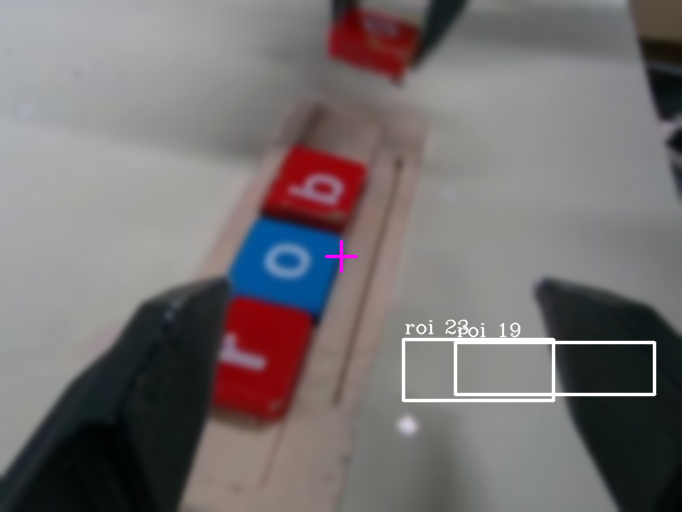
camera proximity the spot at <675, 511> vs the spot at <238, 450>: spot at <675, 511>
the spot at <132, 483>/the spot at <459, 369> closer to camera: spot at <132, 483>
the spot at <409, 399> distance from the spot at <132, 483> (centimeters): 8.1
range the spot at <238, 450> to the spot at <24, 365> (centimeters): 7.1
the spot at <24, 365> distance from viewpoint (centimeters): 12.8
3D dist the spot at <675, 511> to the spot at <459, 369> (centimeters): 7.2
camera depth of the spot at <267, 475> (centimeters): 10.7
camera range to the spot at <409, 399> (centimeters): 12.6
